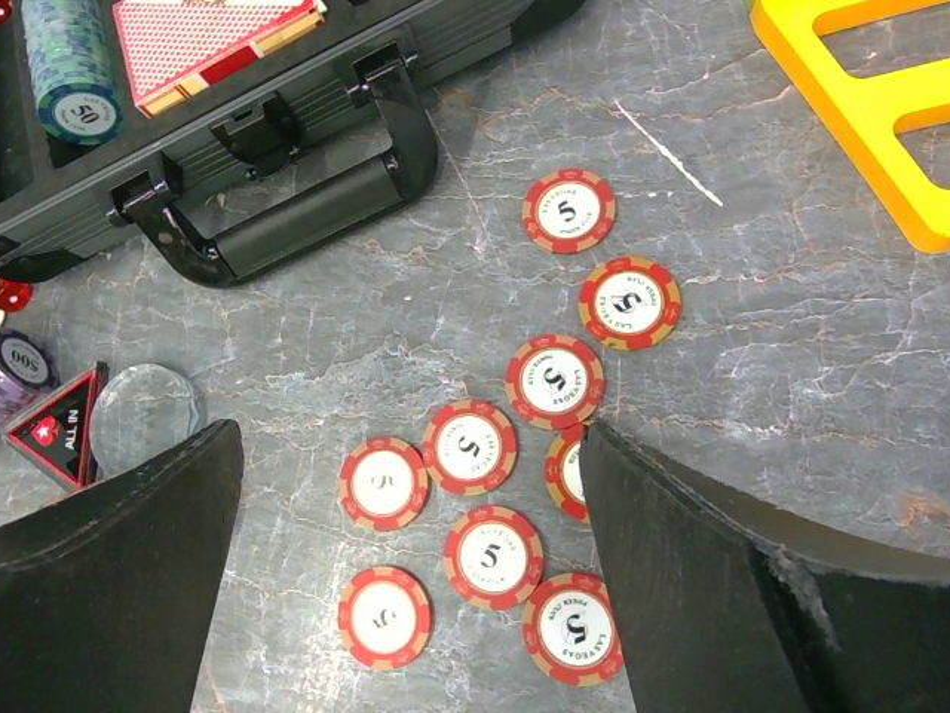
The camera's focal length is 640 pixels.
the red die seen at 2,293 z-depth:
13.7 inches
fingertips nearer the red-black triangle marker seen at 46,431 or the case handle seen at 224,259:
The case handle
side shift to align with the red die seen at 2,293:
8.8 inches to the left
